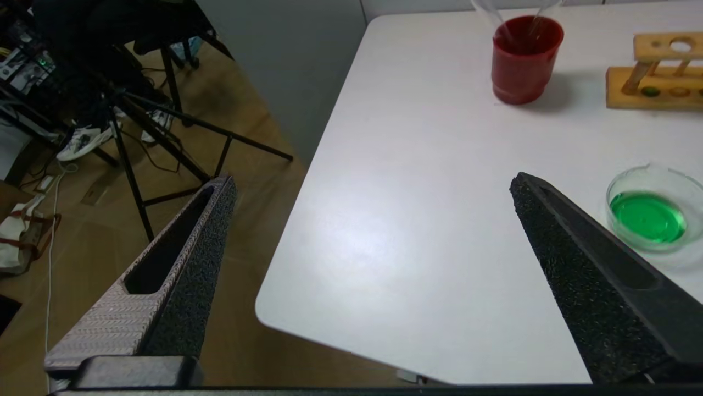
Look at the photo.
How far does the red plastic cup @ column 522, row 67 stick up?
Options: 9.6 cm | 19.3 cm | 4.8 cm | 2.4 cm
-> 9.6 cm
